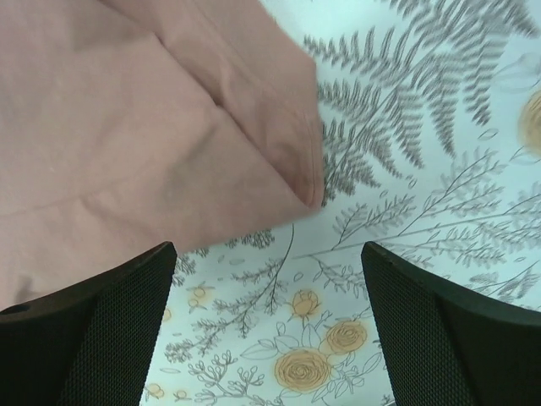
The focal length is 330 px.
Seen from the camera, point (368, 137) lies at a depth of 17.8 cm.
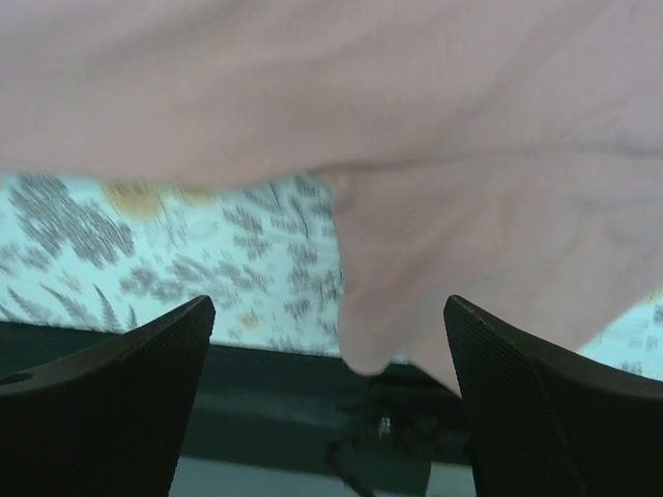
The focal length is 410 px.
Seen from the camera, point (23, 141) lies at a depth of 24.4 cm.
